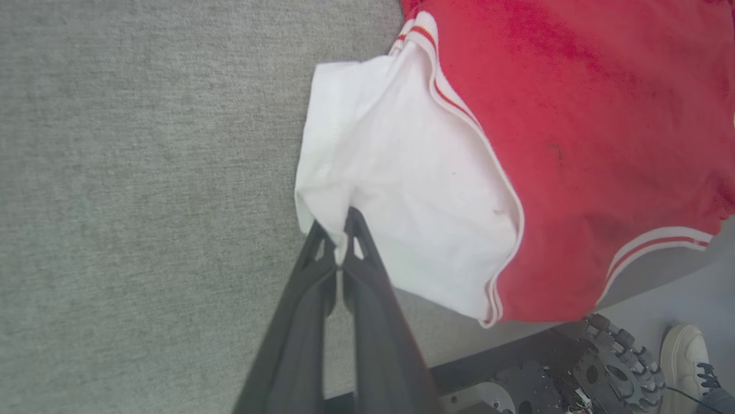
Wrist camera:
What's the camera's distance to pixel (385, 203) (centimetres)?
About 14.5 cm.
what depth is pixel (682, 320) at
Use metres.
About 0.739 m from the camera.
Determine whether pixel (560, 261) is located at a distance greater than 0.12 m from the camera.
yes
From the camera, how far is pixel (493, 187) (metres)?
0.164 m from the camera.
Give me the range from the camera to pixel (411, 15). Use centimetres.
That's 15.4 cm.
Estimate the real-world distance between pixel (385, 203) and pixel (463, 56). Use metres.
The distance is about 0.094 m.
